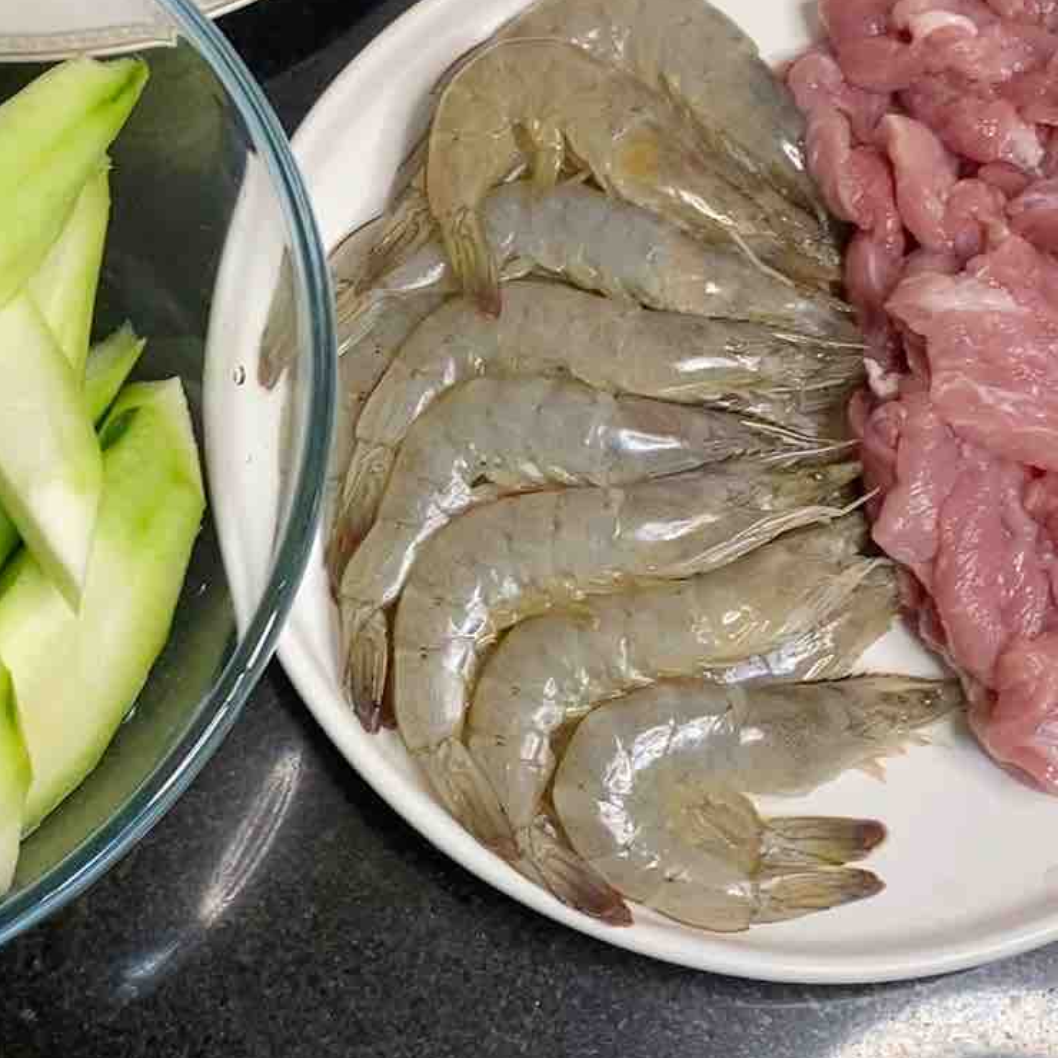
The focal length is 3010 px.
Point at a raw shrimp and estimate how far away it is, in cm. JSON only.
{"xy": [589, 361], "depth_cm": 60.1}
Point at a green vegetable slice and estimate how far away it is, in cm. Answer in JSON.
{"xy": [97, 632], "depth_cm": 54.6}
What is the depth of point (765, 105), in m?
0.613
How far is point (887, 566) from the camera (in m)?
0.587
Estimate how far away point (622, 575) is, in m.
0.590
